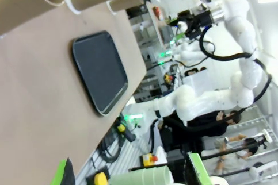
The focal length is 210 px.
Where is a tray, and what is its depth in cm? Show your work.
Location: (100, 70)
Edges: (87, 35), (115, 104)
Size in the image = √((115 − 87)² + (104 − 35)²) = 74 px
Real size ≈ 26.1 cm
Distance from the camera = focal length × real size ÷ size in the image = 210 × 26.1 ÷ 74 = 74.1 cm
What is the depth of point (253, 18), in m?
3.357
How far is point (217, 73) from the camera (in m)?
4.688
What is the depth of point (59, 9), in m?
0.591
